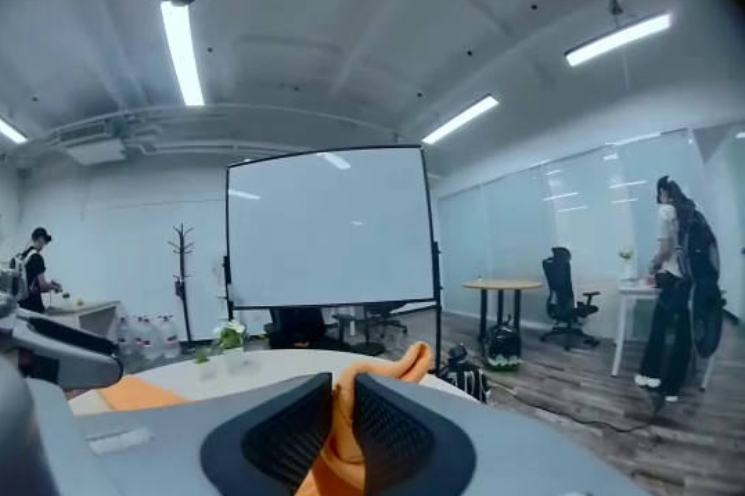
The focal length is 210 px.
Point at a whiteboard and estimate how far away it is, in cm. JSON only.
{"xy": [330, 227], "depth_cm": 110.9}
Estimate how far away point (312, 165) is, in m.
1.095
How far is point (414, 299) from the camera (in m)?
1.111
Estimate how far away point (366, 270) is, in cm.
111.3
